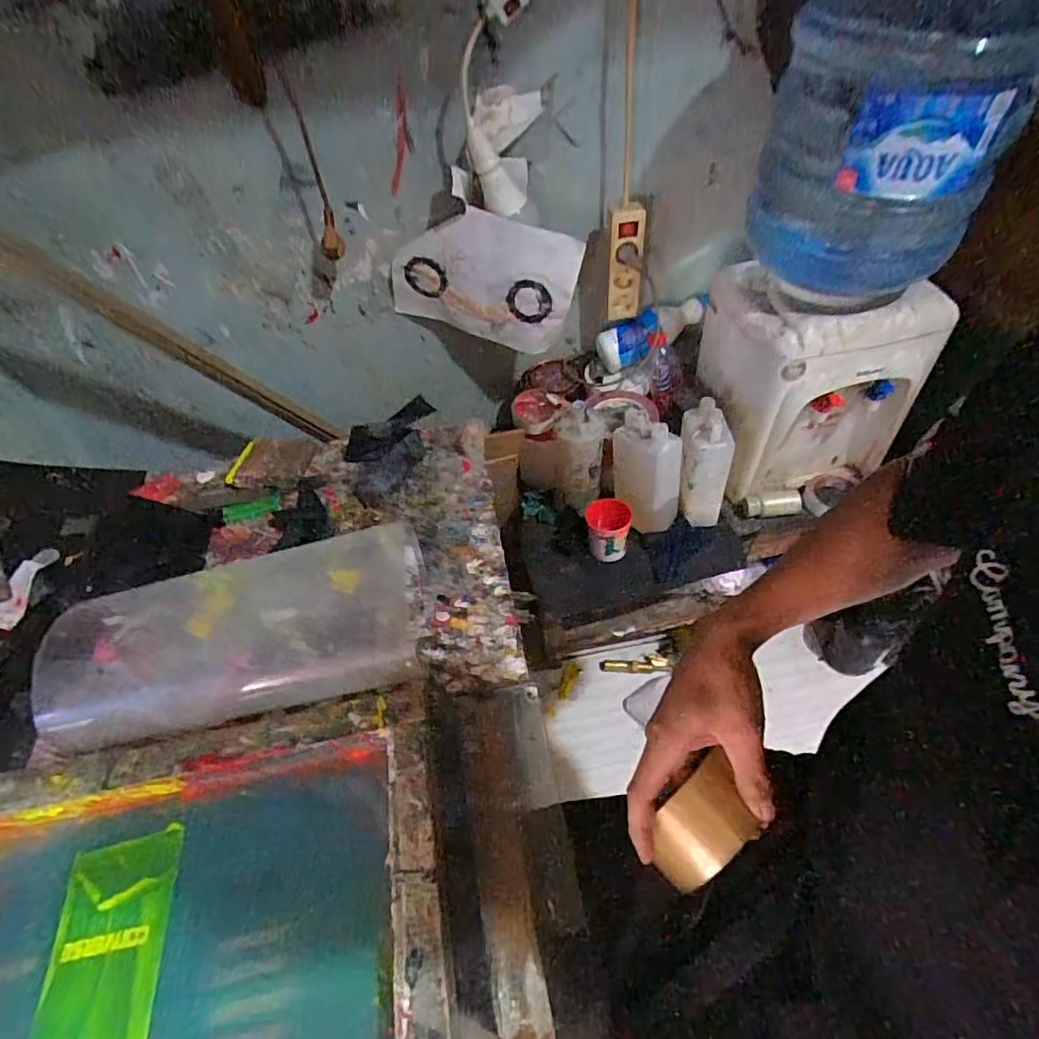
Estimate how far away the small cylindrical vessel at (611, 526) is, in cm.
93.0
